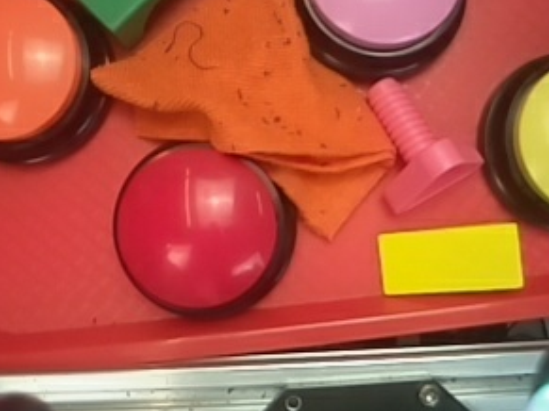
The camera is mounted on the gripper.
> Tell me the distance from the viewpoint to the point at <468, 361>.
It's 27.9 cm away.
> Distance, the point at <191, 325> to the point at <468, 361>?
That's roughly 13.0 cm.
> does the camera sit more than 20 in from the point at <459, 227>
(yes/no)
no
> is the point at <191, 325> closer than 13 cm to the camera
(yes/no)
no
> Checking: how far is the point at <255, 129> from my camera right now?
That's 27.3 cm.
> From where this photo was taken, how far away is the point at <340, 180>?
Approximately 29.1 cm.
